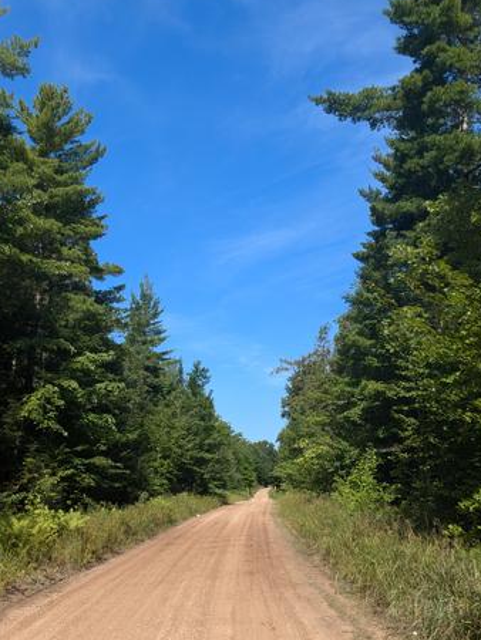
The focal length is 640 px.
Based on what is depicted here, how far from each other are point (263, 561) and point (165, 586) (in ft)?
13.2

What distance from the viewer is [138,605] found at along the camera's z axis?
8.92m

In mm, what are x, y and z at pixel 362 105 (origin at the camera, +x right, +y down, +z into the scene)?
(4104, -7191, 22079)

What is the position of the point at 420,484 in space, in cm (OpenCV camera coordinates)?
(370, 339, 1296)

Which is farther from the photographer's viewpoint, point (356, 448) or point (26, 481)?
point (356, 448)

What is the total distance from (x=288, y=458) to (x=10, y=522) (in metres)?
45.4

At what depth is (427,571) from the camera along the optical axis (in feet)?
24.5

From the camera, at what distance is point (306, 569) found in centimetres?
1247

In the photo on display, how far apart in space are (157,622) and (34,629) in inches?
58.8

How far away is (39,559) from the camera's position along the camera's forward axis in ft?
41.1

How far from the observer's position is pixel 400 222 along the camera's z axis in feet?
75.9

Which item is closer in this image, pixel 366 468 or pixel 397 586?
pixel 397 586

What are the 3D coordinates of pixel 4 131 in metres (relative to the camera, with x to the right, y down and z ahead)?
(-6.98, -5.56, 19.36)

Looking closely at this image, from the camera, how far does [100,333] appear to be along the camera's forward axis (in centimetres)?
2499

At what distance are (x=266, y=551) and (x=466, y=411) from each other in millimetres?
7972

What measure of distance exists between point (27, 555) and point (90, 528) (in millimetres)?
3483

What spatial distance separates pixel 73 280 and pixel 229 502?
132 feet

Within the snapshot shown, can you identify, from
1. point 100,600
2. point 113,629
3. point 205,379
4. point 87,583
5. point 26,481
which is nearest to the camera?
point 113,629

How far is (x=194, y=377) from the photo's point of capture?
59865 millimetres

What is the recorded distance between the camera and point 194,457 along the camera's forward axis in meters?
48.0

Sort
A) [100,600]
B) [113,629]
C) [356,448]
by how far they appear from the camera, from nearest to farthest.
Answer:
[113,629]
[100,600]
[356,448]

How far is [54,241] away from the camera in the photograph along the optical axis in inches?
859
